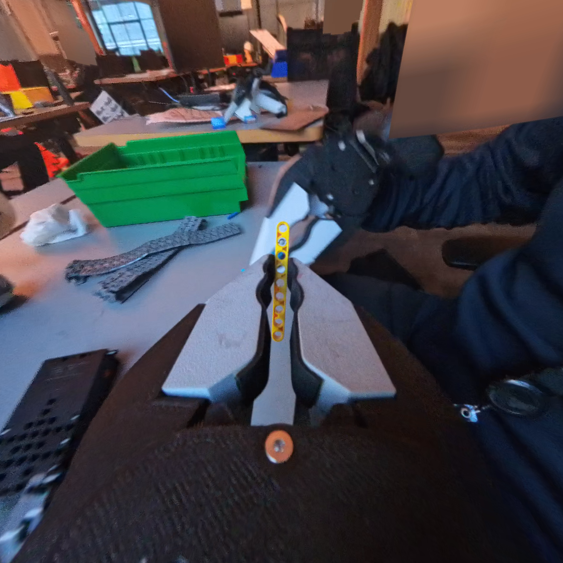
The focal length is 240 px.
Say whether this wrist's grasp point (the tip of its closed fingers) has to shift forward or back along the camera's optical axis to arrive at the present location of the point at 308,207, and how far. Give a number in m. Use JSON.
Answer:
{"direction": "forward", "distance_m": 0.069}

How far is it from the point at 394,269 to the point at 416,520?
0.71 m

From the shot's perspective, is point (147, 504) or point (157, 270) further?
point (157, 270)

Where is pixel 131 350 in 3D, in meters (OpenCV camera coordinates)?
(-0.162, 0.074, 0.254)

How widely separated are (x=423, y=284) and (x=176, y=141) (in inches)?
47.03

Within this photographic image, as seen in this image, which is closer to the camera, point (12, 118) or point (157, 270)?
point (157, 270)

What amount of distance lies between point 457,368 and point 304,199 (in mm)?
215

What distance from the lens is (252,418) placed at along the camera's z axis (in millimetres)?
198

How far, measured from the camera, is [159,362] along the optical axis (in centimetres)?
7.2

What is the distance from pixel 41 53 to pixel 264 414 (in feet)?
24.99

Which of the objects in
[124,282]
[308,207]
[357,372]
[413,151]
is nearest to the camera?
[357,372]

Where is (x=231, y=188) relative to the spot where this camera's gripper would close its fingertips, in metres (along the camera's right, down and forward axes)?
(-0.089, -0.152, 0.270)

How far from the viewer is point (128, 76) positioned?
9.598 ft

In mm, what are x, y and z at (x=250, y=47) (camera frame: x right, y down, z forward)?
(-564, -4263, 4306)

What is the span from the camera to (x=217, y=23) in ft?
4.10

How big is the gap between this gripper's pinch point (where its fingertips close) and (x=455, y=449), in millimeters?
119

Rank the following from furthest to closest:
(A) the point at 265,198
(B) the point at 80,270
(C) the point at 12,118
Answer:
(C) the point at 12,118 → (A) the point at 265,198 → (B) the point at 80,270

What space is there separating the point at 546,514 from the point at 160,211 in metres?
0.56

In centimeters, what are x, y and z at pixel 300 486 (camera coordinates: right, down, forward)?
(0.4, 3.9, 4.4)

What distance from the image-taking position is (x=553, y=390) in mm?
147

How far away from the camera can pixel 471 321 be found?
22.5 centimetres

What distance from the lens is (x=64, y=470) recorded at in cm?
16.4

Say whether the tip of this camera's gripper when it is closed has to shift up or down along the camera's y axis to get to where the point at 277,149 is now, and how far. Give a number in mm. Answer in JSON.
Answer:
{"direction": "up", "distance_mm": 385}

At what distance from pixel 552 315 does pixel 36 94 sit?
9.503 ft

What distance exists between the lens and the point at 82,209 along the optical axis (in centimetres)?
52.5

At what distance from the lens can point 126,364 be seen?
24.3 centimetres

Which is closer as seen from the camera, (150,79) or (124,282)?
(124,282)
